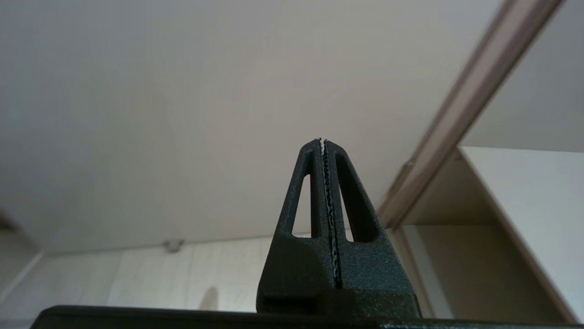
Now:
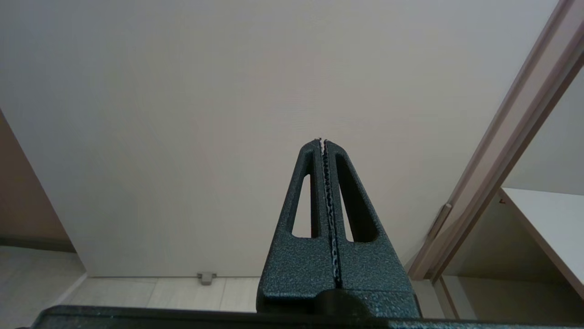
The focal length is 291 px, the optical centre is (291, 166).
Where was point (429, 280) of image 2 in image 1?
[390, 229]
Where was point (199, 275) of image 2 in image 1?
[165, 243]
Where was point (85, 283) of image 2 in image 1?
[42, 260]
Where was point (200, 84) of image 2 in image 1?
[138, 48]
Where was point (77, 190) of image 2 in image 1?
[9, 171]
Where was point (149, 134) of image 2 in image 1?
[85, 106]
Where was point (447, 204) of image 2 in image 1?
[409, 162]
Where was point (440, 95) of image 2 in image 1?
[406, 56]
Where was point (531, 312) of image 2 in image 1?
[475, 252]
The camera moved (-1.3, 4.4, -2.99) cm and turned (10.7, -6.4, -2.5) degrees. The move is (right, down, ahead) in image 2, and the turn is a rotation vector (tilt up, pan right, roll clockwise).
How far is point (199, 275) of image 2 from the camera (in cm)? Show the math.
Match in image 1: (165, 243)
Lens distortion: small
With the camera's turn undone = (165, 243) rotated by (-10.7, 6.4, 2.5) degrees = (191, 295)
Shift in y = 295 - 275 = 20 px
Pixels from centre = 295 - 166 = 129 px
Depth = (focal length · move down - pixels from centre · move ahead) / shift = (291 · 4.4 - 129 · (-2.99)) / 20 = (1280.4 - (-385.71)) / 20 = 1666.11 / 20 = 83.3 cm
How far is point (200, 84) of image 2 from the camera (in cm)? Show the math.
Match in image 1: (138, 48)
Lens distortion: small
With the camera's turn undone = (138, 48) rotated by (-10.7, 6.4, 2.5) degrees = (188, 106)
Shift in y = 106 - 84 = 22 px
Pixels from centre = 106 - 166 = -60 px
Depth = (focal length · move down - pixels from centre · move ahead) / shift = (291 · 4.4 - (-60) · (-2.99)) / 22 = (1280.4 - 179.4) / 22 = 1101 / 22 = 50.0 cm
